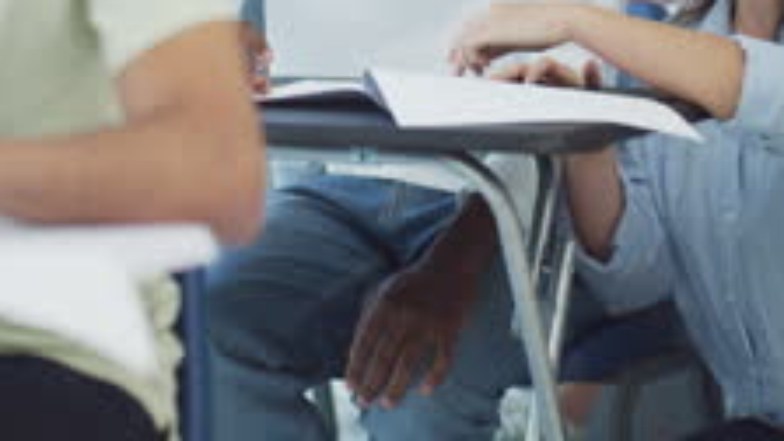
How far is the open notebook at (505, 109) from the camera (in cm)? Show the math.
Edges: (258, 95), (699, 134)
Physical span ≈ 35.4 cm
Apparent span = √((699 - 258)² + (134 - 95)²) = 443 px
Focal length ≈ 3990 px
Depth = focal length · physical span / apparent span = 3990 · 35.4 / 443 = 318.8 cm
